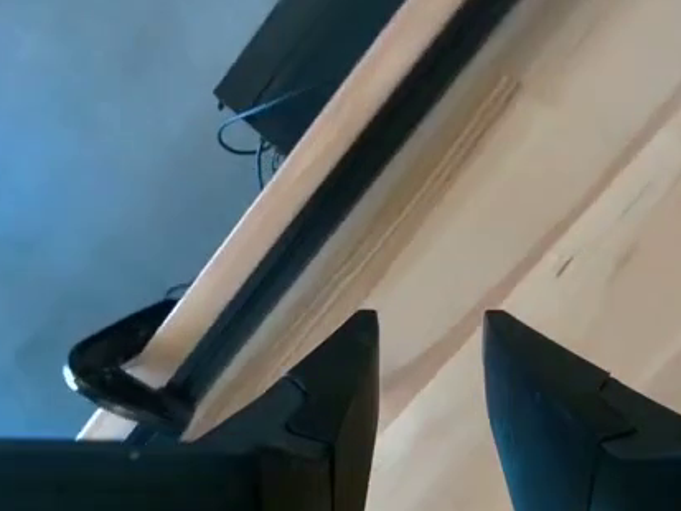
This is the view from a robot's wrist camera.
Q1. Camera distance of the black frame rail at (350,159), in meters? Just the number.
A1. 0.279

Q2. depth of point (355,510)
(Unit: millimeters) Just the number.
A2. 74

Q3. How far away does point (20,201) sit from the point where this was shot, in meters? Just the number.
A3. 1.335

